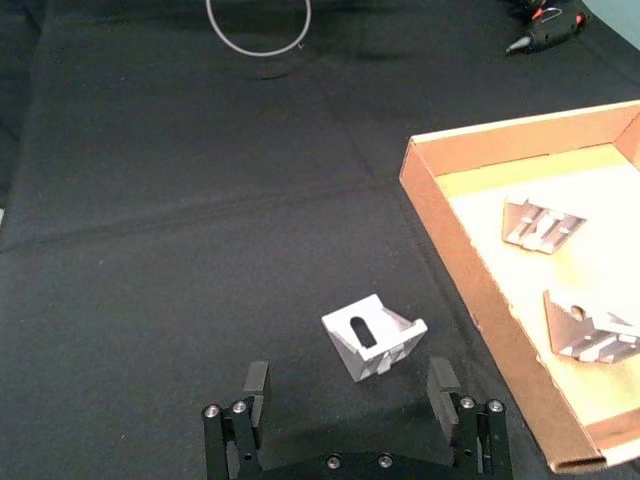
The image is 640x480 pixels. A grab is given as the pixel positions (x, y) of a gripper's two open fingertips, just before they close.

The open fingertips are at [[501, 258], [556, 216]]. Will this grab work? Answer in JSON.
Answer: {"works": true}

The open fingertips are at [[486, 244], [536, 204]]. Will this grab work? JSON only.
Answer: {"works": true}

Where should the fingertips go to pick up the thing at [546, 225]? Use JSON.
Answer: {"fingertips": [[500, 181], [536, 272]]}

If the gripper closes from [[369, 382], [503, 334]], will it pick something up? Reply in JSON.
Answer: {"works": false, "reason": "finger_hits_object"}

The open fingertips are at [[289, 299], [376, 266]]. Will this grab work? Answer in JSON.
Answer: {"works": false, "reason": "misses"}

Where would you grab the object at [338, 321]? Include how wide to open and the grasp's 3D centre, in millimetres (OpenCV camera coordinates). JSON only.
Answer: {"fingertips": [[319, 355], [411, 312]], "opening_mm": 58, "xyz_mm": [26, 50, 212]}

